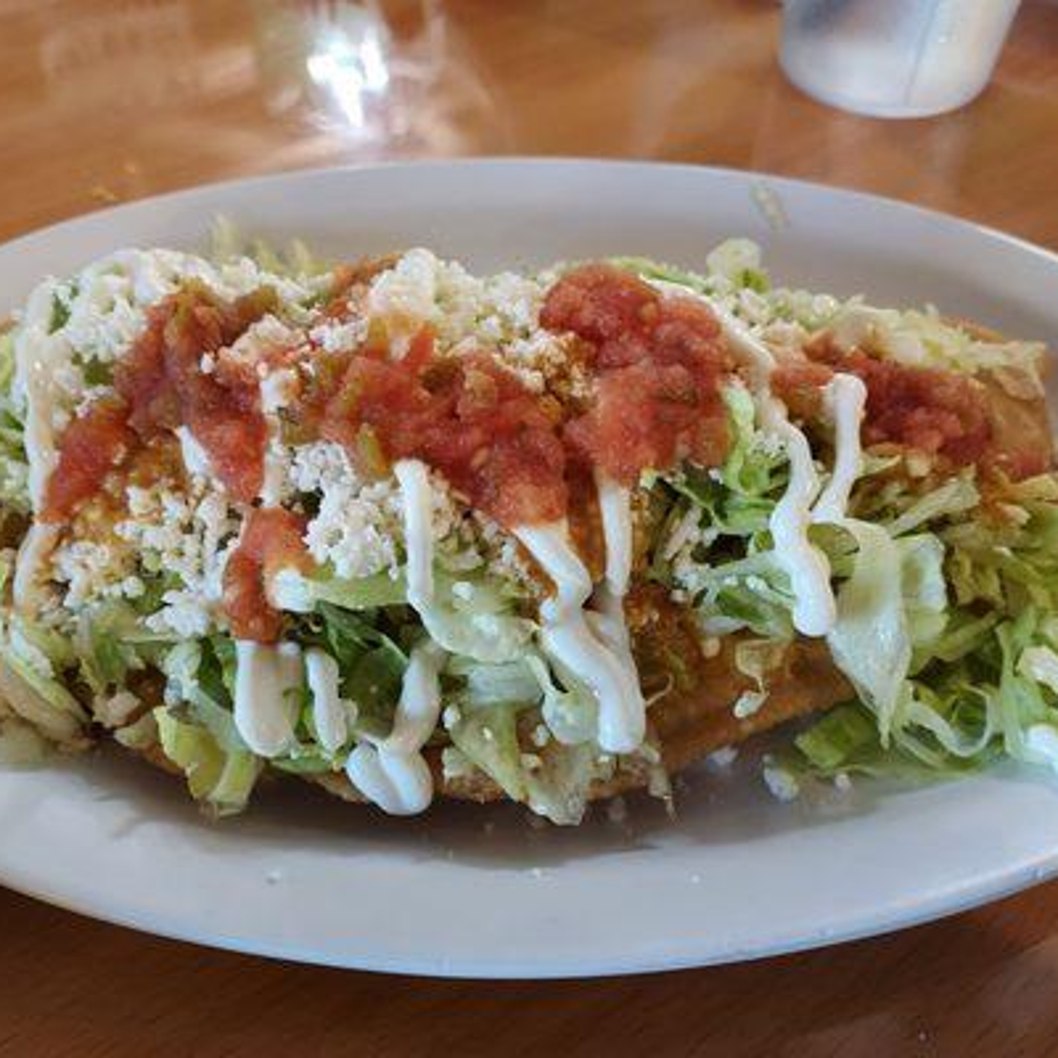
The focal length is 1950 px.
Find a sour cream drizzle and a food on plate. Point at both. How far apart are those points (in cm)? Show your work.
Sour cream drizzle: at (797, 493), depth ≈ 37.0 cm
Food on plate: at (509, 527), depth ≈ 36.1 cm
Offset across the image ≈ 5.5 cm
Depth offset = 37.0 - 36.1 = 0.9 cm
Total distance = √(offset across the image² + depth offset²) = √(5.5² + 0.9²) = 5.6 cm
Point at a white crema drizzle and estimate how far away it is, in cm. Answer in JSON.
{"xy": [38, 435], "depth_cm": 38.4}
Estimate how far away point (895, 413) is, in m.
0.399
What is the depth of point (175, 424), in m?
0.380
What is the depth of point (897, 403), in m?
0.401
